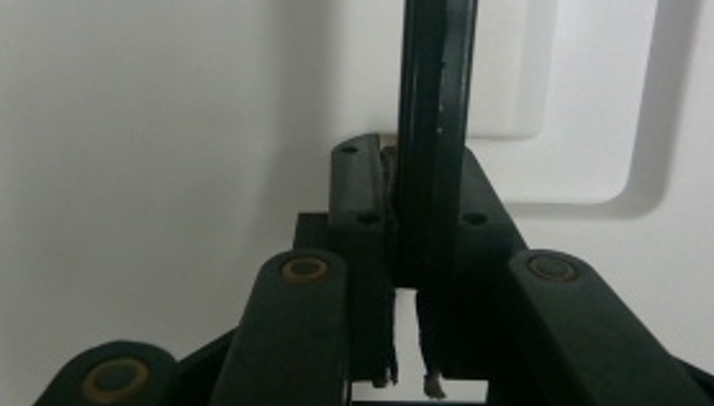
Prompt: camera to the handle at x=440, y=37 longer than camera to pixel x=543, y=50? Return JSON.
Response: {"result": false}

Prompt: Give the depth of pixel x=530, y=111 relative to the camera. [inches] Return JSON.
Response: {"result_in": 6.9}

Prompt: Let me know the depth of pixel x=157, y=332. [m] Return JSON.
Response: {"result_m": 0.195}

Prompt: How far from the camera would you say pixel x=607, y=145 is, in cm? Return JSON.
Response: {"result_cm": 17.9}

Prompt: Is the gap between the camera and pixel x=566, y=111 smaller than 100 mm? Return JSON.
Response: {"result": false}

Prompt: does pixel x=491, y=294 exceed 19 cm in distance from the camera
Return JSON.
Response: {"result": false}

